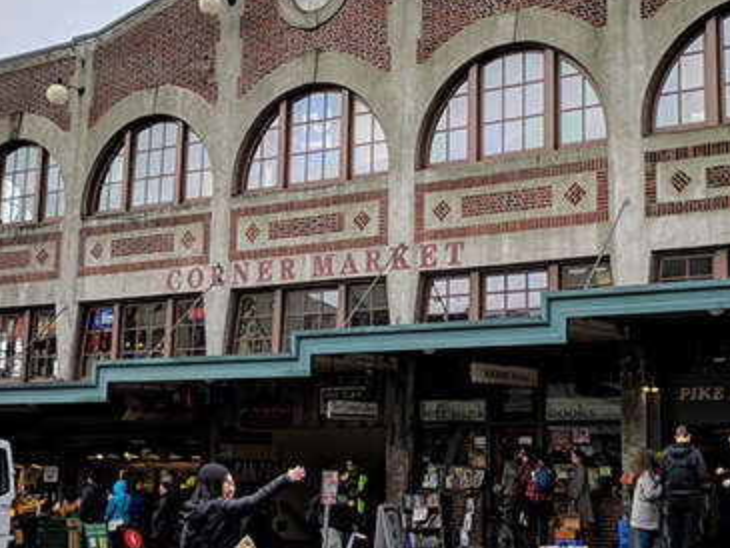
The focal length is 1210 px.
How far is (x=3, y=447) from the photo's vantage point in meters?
19.9

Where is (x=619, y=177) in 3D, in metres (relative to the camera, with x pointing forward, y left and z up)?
(18.92, -4.03, 1.54)

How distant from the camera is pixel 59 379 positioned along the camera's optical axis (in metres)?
25.7

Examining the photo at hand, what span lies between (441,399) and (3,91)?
1382cm

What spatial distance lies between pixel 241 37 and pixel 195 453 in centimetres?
844

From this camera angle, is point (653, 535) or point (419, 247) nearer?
point (653, 535)

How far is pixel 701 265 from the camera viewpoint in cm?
1832

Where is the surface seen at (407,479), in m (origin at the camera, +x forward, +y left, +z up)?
(20.59, -0.72, -3.48)

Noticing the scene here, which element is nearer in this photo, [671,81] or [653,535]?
[653,535]

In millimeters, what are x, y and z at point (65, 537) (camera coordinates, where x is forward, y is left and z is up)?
(23992, 5823, -5114)

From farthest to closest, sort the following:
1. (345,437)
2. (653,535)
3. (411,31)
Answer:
(345,437) > (411,31) > (653,535)

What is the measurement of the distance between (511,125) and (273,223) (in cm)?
513

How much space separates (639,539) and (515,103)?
8.63 m

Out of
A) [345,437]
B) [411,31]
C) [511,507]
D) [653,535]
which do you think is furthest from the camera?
[345,437]

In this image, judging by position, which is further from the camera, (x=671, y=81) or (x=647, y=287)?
(x=671, y=81)

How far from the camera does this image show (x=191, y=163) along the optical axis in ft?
81.8

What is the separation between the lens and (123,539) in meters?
18.7

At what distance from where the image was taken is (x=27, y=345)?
87.9ft

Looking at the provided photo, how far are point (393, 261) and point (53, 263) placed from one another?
8.89 meters

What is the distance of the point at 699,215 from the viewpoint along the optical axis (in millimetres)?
18137

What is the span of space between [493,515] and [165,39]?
1232 centimetres

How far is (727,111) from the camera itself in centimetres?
1831

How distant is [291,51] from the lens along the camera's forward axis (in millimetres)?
23415
